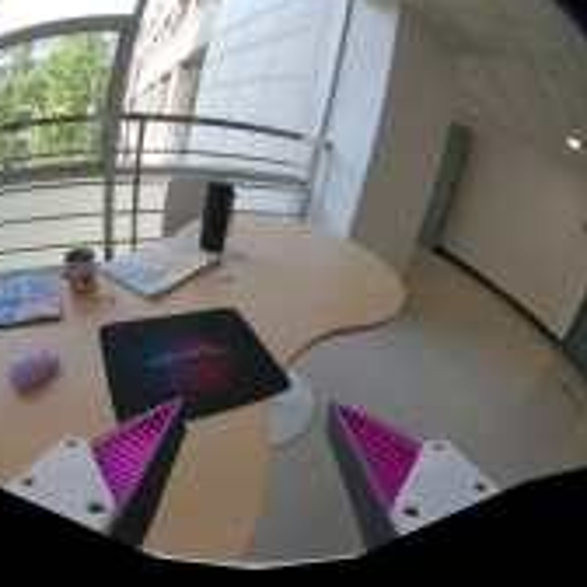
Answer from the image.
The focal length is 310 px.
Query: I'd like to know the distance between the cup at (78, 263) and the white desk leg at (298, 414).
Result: 1161 mm
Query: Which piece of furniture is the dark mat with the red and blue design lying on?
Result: The wooden desk
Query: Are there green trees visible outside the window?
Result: Yes, there are
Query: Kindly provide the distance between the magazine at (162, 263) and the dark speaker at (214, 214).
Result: 219 mm
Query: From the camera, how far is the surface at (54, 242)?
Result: 1554 mm
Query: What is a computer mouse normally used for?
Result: It is used to move a pointer and click on things on a computer screen.
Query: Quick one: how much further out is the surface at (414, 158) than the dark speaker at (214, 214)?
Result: 1335 mm
